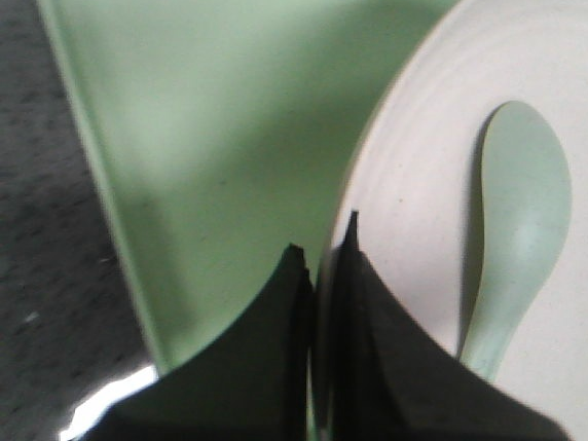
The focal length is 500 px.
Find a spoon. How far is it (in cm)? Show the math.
Location: (526, 183)
Edge pixels: (509, 340), (534, 109)
Size in pixels = sqrt((534 - 509)**2 + (340 - 109)**2) = 232 px
Actual size ~ 8.4 cm
Depth = focal length * actual size / size in pixels = 500 * 8.4 / 232 = 18.1 cm
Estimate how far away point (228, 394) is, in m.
0.06
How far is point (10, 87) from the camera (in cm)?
17.9
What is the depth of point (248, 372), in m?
0.07
